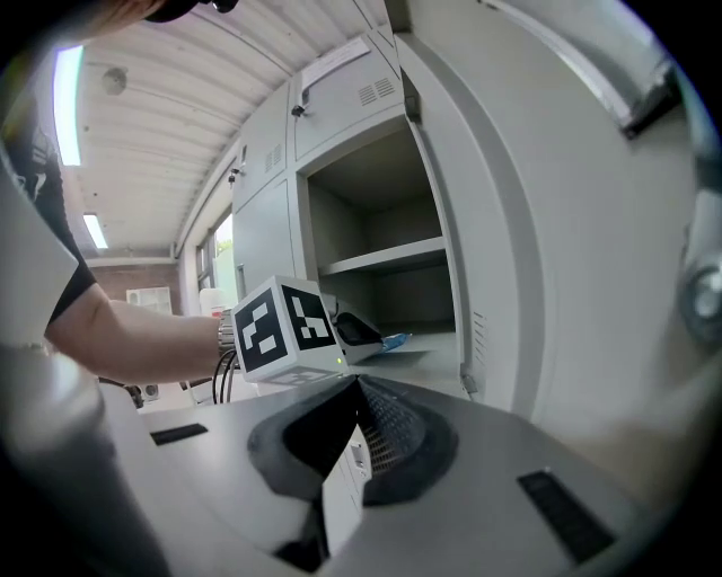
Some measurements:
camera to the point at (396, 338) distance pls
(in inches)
11.3 inches

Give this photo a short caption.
Reaching into an open grey locker

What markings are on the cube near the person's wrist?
Black and white square marker patterns

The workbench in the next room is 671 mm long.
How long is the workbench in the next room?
671 mm

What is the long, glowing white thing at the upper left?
It is a ceiling light.

